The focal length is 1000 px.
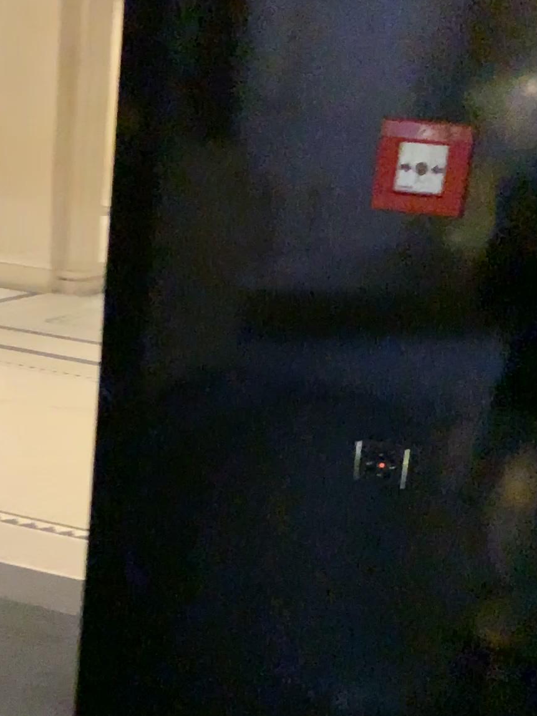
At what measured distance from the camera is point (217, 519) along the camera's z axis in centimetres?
172

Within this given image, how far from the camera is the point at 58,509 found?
3.81 metres

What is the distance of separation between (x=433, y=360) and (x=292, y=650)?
571 millimetres

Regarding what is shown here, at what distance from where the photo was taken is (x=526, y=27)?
57.2 inches

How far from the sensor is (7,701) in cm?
250

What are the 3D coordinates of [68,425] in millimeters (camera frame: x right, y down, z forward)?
(-976, 330, 4814)

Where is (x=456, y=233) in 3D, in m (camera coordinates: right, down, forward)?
(0.28, -0.19, 1.53)

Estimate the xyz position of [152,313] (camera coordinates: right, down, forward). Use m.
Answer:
(-0.20, -0.08, 1.69)

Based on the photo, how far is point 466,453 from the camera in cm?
158

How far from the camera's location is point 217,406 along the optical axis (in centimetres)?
168

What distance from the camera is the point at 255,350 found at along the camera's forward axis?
165 cm

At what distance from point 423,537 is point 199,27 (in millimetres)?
886

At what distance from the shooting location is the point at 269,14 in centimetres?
155

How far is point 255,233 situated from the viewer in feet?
5.29

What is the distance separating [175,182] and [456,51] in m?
0.48

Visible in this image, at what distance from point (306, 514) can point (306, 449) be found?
4.5 inches
